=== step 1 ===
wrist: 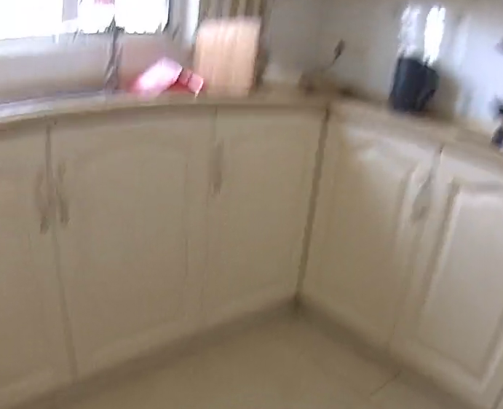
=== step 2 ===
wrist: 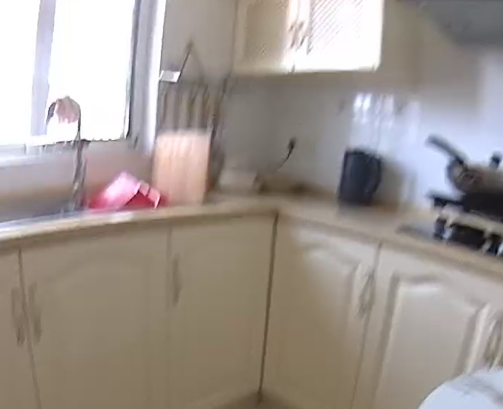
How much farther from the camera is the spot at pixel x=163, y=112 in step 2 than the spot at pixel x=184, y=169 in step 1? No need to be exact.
0.7 m

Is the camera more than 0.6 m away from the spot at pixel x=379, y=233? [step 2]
yes

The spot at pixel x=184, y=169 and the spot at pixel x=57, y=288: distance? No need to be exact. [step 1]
0.4 m

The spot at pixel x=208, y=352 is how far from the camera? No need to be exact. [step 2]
1.5 m

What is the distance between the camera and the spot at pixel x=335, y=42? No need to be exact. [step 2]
1.7 m

